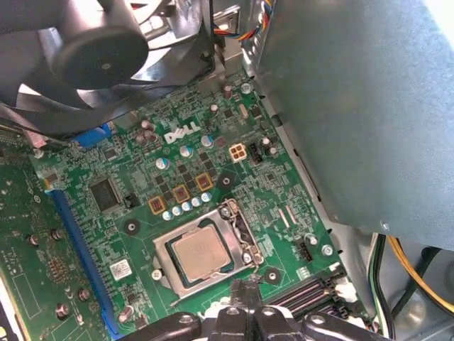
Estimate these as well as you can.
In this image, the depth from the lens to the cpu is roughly 8 in.
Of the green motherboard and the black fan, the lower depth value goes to the black fan.
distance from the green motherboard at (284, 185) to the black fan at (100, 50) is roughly 6 in
